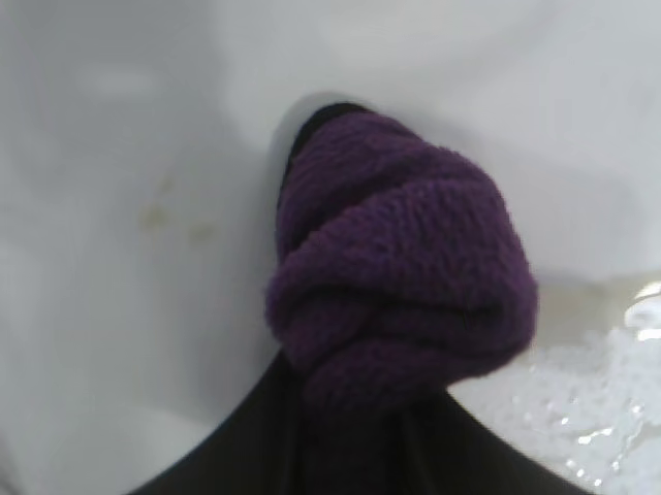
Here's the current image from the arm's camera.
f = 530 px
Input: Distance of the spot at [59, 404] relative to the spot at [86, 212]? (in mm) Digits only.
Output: 52
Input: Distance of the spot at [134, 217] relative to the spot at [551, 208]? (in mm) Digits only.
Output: 103
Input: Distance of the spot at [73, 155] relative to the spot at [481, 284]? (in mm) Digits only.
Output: 104
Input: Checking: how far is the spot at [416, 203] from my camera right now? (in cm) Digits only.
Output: 9.5
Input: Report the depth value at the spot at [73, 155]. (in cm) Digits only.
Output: 13.3
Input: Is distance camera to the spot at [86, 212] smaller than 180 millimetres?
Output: Yes.
